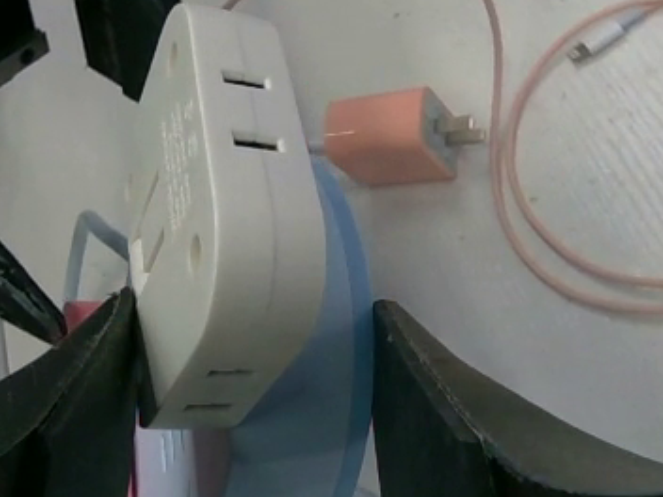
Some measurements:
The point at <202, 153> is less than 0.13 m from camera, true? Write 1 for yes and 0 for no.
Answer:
1
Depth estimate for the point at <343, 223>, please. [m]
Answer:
approx. 0.146 m
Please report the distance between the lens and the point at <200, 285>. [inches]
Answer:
approx. 4.0 in
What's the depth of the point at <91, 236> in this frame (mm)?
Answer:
approx. 416 mm
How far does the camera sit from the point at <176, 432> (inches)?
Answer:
approx. 5.8 in
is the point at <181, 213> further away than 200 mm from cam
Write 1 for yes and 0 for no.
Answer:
0
